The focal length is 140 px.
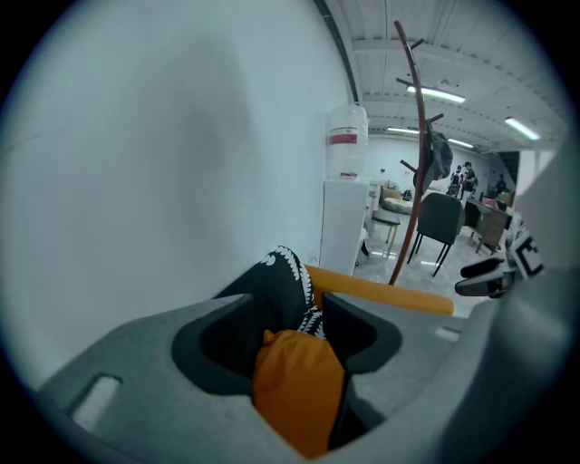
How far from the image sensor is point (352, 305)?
0.069 m

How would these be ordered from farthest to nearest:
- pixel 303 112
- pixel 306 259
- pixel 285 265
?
pixel 306 259 > pixel 303 112 > pixel 285 265

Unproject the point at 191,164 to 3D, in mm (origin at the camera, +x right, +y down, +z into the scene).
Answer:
(-166, -111, 191)

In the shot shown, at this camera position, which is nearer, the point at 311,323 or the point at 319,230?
the point at 311,323

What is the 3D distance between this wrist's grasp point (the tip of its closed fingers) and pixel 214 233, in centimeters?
22.1

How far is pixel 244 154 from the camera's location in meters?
0.285

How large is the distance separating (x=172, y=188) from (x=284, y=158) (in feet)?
1.137

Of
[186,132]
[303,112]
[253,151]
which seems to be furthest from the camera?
[303,112]

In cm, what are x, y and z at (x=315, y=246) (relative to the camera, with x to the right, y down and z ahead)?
(17.7, 11.0, 91.2)

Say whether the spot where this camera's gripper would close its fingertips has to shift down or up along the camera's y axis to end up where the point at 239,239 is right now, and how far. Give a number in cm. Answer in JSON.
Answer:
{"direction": "up", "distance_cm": 2.9}

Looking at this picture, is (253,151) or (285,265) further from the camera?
(285,265)

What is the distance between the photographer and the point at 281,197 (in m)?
0.450

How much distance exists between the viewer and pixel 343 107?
652 mm

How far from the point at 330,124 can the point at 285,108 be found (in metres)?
0.508

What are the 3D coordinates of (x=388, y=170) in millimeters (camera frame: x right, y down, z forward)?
(3911, -2345, 4499)

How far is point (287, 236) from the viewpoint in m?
0.533

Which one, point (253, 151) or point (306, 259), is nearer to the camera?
point (253, 151)

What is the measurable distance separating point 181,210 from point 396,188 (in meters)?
4.637

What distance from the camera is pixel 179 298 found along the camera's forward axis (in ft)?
0.648

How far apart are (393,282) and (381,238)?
1.318m

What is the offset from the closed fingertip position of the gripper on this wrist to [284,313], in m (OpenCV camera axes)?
(-0.024, 0.194, 0.260)

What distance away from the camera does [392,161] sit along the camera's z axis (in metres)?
4.292

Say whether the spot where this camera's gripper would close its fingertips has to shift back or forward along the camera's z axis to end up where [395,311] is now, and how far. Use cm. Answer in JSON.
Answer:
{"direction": "back", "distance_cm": 5.4}

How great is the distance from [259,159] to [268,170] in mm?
46

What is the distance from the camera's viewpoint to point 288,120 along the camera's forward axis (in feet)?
1.326

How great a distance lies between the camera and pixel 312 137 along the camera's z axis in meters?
0.586

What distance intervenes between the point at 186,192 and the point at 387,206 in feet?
11.298
